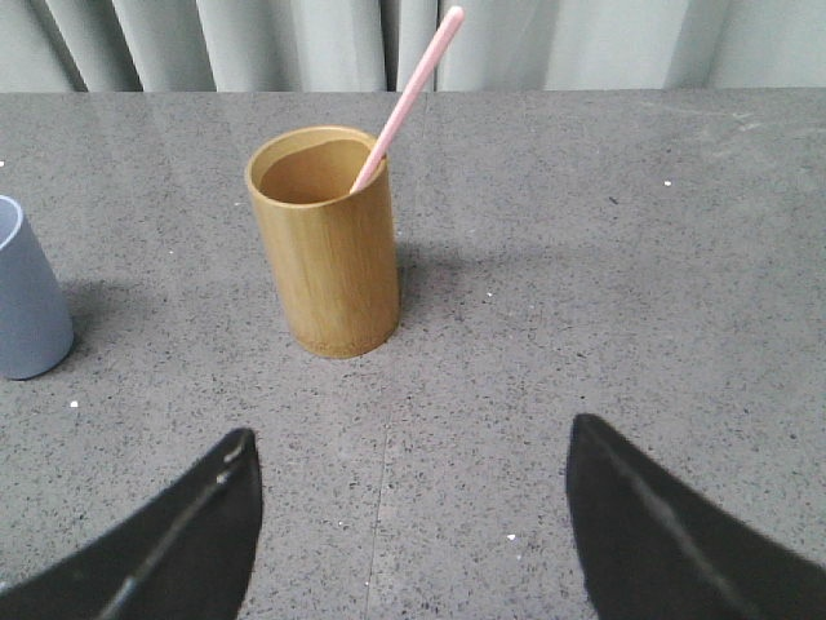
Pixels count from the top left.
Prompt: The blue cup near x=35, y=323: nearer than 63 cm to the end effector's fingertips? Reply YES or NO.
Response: YES

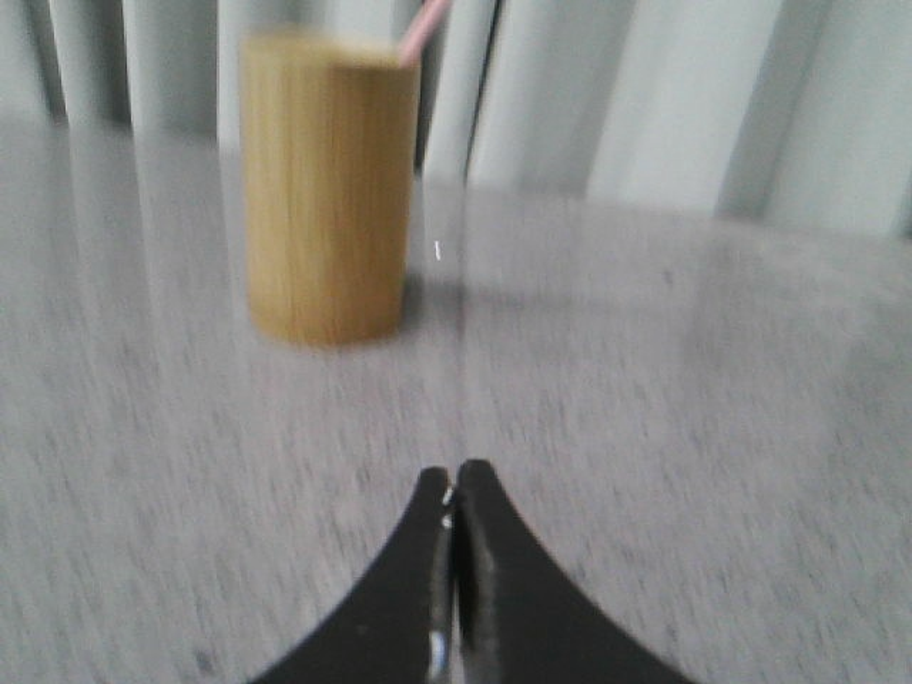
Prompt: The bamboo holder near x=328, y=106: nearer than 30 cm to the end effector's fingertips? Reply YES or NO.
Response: YES

